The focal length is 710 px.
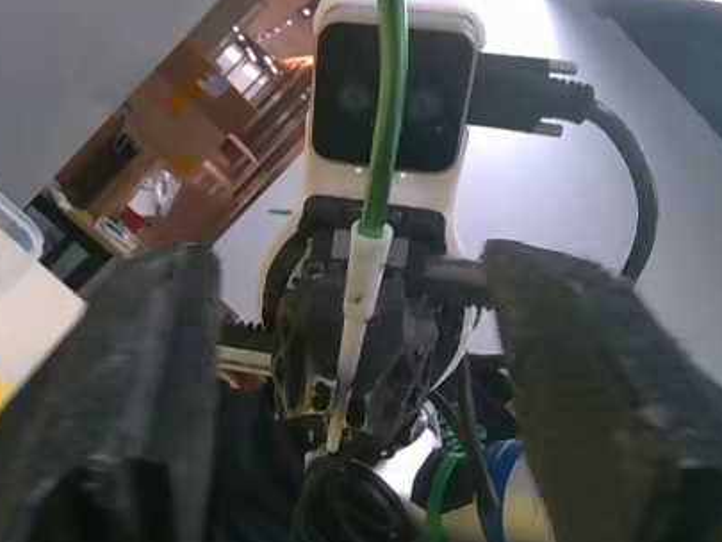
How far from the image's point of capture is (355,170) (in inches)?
8.17

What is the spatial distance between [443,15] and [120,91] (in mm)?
781

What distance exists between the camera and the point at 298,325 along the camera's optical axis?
6.54 inches

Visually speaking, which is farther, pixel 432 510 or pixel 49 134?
pixel 49 134

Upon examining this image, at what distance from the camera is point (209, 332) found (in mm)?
81

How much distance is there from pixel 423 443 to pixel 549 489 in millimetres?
291

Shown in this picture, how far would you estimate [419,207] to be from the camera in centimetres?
20.9

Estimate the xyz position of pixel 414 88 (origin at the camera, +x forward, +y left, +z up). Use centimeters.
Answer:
(20.1, -1.5, 5.3)

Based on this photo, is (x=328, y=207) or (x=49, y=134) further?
(x=49, y=134)

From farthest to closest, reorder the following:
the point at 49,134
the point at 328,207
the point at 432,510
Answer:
the point at 49,134, the point at 432,510, the point at 328,207

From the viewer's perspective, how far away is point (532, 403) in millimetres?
90

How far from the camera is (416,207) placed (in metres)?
0.21

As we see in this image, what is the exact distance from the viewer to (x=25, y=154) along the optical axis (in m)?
0.83

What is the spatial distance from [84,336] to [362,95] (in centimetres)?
14.2

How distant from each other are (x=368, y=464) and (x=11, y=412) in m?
0.29

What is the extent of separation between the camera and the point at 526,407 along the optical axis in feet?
0.30

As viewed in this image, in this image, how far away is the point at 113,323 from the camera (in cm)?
7.2

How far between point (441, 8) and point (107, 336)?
15.9 centimetres

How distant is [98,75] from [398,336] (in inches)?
31.49

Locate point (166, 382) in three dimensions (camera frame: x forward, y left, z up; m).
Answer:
(0.068, 0.019, -0.011)

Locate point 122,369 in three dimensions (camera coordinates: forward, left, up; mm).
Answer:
(66, 23, -9)

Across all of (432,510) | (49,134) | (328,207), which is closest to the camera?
(328,207)
